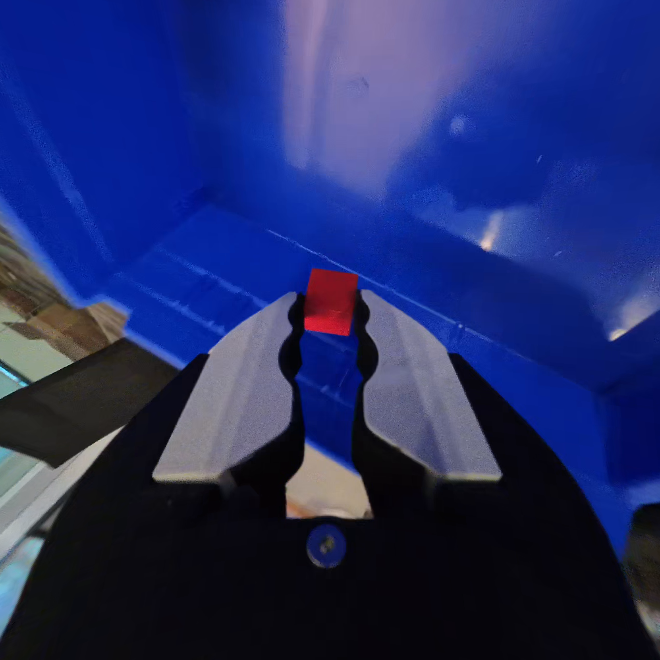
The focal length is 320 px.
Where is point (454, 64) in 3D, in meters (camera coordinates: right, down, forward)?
(0.042, -0.091, 0.107)

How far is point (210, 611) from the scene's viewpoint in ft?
0.142

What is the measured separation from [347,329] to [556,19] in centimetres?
11.6

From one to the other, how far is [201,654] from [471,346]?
0.176m

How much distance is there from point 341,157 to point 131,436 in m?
0.140

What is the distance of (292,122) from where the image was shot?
148 millimetres

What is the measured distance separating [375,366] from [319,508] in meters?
1.150

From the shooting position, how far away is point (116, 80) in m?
0.129

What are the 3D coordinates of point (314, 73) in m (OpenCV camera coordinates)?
(-0.006, -0.105, 0.128)

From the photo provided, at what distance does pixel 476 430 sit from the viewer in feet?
0.235

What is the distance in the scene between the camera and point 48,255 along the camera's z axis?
0.470 ft

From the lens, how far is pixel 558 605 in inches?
1.74

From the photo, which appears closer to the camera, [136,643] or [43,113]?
[136,643]

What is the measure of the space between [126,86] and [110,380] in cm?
81.9

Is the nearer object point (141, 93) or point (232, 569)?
point (232, 569)

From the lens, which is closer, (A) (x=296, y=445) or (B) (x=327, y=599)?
(B) (x=327, y=599)

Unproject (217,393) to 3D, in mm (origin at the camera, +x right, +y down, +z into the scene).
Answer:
(-28, 16, 80)

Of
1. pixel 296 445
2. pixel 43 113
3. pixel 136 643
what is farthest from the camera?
pixel 43 113

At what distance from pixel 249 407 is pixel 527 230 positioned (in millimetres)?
132

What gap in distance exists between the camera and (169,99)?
15.1cm

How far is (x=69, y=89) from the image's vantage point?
0.386 ft

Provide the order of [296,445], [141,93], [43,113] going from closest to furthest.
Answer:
[296,445] < [43,113] < [141,93]

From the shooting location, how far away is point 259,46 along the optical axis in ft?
0.427
